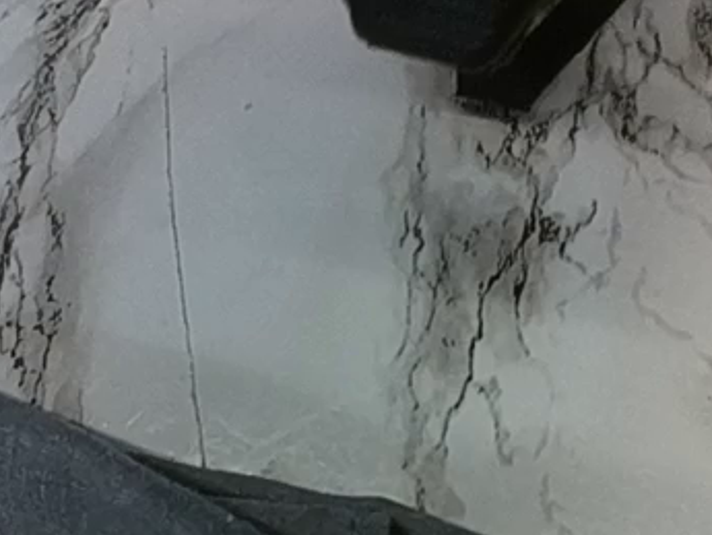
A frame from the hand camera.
Prompt: The point at [269, 36] — depth?
Response: 165 millimeters.

Prompt: If I'm looking through this camera, how far away is the point at [232, 1]?
Response: 173 millimeters.

Prompt: nearer the camera? the point at [659, 77] or the point at [613, 399]
Response: The point at [613, 399].

Prompt: What's the range from the camera to the point at [337, 364]?
Response: 128 millimeters.

Prompt: Between the point at [232, 1] and the point at [667, 139], what's the distance?
Response: 113 millimeters.

